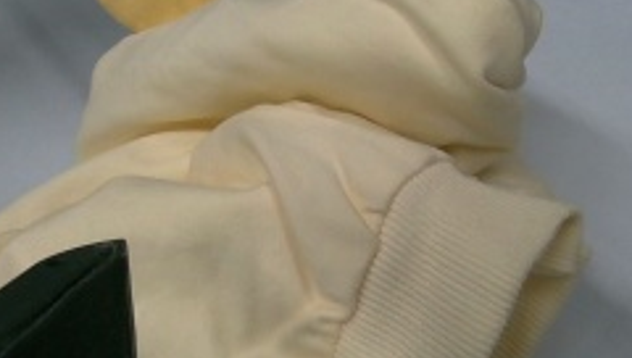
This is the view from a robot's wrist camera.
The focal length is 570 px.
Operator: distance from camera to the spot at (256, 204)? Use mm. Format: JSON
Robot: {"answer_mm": 138}
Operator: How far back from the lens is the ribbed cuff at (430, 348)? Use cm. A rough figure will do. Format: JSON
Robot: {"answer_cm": 12}
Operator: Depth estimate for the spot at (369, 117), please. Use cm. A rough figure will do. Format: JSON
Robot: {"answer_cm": 16}
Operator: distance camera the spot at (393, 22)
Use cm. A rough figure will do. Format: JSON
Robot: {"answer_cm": 14}
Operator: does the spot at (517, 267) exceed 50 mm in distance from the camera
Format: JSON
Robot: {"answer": true}
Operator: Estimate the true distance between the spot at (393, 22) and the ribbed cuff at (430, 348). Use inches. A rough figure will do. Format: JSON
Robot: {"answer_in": 3}
